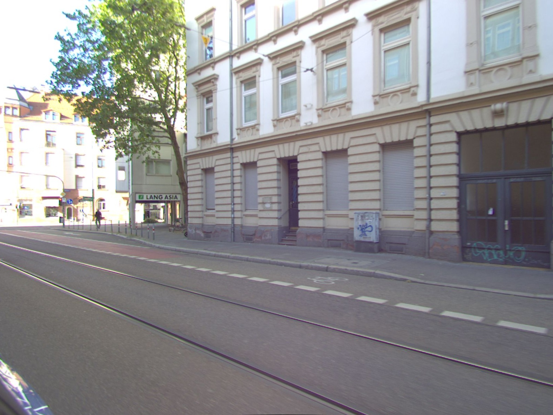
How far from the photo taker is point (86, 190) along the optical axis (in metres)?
58.0

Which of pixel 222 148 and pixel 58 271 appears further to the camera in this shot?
pixel 222 148

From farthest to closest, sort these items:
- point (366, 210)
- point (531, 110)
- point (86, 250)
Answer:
point (86, 250), point (366, 210), point (531, 110)

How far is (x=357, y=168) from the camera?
1159cm

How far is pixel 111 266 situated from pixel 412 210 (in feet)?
29.4

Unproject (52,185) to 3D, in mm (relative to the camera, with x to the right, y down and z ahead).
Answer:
(-35382, -3419, 55601)

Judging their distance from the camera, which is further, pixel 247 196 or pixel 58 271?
pixel 247 196

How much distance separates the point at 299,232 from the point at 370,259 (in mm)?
3983

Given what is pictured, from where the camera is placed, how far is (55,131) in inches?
2219

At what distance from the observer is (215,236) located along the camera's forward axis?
54.7 ft

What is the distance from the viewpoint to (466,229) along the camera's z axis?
9500 mm

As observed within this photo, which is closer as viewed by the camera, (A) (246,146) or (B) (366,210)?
(B) (366,210)

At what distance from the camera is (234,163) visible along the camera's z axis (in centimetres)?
1589

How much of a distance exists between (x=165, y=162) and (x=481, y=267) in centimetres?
2902

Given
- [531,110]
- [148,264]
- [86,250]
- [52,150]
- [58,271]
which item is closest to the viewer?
[531,110]

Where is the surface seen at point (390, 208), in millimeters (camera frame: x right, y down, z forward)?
(3714, 17, 11140)

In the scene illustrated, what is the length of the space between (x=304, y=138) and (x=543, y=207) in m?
7.77

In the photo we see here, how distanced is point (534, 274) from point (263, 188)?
385 inches

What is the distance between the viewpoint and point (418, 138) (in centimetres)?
1020

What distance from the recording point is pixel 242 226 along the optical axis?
15.7 metres

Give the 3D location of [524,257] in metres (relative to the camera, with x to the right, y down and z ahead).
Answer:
(6.32, 1.24, 8.60)

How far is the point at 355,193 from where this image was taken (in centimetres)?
1165

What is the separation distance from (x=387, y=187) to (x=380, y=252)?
2085mm
